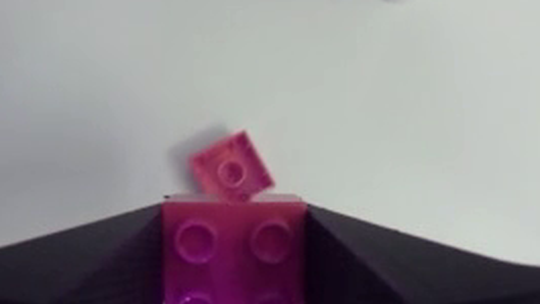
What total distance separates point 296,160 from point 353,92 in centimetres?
5.1

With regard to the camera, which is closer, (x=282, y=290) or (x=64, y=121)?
(x=282, y=290)

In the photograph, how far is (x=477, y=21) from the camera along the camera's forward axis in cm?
27.6

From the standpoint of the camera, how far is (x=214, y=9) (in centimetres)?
26.3

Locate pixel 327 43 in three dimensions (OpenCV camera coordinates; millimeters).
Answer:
(34, -62, 264)

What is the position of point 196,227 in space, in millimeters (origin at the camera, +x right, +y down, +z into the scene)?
(-16, 17, 103)

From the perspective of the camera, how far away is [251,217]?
10.4cm

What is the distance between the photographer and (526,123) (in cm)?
26.2

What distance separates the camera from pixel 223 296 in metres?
0.105

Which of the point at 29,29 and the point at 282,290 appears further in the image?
the point at 29,29

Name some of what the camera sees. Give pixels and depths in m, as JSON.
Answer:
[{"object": "magenta-red brick", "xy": [233, 284], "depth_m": 0.105}]

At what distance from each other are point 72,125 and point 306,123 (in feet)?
0.427

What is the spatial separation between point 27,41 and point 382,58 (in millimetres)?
216

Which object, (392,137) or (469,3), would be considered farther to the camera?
(469,3)

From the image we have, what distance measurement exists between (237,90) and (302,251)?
0.527 feet

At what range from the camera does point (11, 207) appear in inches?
9.01

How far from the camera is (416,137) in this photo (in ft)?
0.836

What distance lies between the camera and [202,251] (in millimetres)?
103
